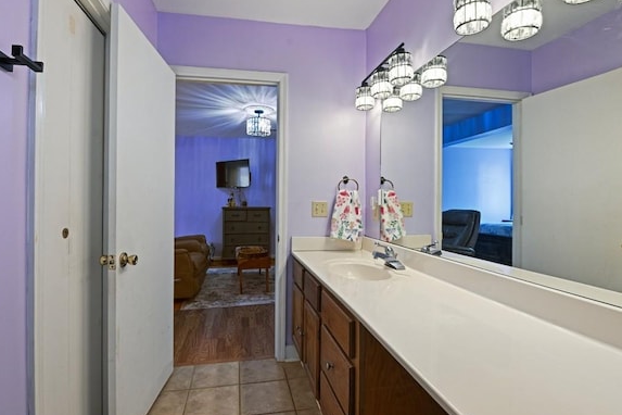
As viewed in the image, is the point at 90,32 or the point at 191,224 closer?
the point at 90,32

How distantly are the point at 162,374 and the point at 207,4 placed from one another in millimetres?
2348

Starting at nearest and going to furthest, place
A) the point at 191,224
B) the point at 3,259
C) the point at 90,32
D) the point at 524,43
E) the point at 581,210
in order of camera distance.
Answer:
the point at 3,259 → the point at 581,210 → the point at 524,43 → the point at 90,32 → the point at 191,224

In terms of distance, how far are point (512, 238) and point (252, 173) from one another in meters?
5.17

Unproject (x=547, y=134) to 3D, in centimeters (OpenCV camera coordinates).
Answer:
(78, -24, 101)

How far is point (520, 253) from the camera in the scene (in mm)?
1096

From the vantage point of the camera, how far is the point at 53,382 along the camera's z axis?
39.7 inches

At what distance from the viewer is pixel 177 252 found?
3.08m

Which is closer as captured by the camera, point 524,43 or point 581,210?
point 581,210

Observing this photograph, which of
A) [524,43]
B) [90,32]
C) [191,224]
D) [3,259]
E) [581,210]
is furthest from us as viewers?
[191,224]

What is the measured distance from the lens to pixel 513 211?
1.12 m

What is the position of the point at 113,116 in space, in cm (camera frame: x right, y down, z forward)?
(-84, -39, 123)

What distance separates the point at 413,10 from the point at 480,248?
4.53ft

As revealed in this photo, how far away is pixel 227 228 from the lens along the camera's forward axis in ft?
17.6

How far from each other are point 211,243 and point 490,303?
17.2ft

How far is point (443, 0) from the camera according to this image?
149cm

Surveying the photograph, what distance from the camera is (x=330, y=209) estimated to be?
222 cm

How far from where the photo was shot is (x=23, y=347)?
838 millimetres

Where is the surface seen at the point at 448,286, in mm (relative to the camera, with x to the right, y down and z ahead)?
(603, 347, 1318)

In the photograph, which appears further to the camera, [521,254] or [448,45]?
[448,45]

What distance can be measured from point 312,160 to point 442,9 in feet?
3.73

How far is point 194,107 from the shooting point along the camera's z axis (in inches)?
151

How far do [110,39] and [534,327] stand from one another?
191 centimetres
